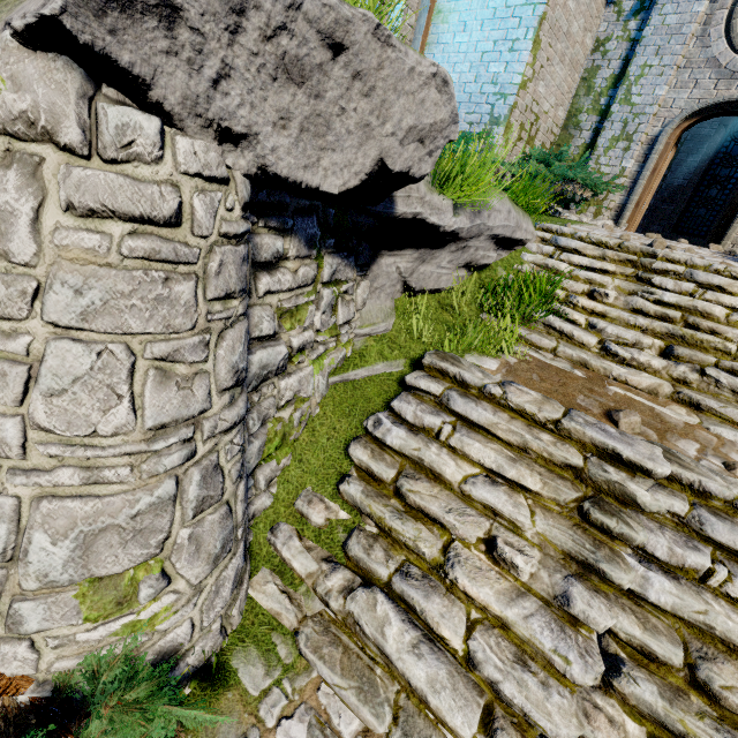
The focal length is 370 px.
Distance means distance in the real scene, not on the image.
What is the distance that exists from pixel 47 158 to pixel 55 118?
17 centimetres

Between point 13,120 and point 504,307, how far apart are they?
18.2 feet

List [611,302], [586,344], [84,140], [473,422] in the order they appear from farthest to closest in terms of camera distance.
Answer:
[611,302]
[586,344]
[473,422]
[84,140]

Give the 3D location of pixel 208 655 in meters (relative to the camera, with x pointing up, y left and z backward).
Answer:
(-1.91, 1.07, -2.46)

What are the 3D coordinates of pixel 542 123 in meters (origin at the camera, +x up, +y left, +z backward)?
(6.11, -4.32, -9.20)

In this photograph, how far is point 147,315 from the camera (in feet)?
6.19

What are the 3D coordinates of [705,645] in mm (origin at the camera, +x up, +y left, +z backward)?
(-2026, -2466, -2707)

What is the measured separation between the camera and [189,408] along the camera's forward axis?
7.00 ft

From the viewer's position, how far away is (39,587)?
1.87 metres

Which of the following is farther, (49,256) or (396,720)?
(396,720)

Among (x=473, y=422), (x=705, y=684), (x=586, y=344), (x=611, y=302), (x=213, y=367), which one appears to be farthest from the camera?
(x=611, y=302)

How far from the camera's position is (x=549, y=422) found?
3.84m

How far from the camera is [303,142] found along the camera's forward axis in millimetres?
2352

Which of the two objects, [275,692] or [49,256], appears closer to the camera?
[49,256]

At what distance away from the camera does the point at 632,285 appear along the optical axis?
588 centimetres

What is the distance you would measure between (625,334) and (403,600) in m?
4.63

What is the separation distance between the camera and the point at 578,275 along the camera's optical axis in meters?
6.17

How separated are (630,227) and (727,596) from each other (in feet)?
30.4

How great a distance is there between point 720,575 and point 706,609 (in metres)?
0.35

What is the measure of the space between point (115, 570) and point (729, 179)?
59.7 feet

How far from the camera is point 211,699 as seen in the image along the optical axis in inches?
98.8

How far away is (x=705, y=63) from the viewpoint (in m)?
7.95
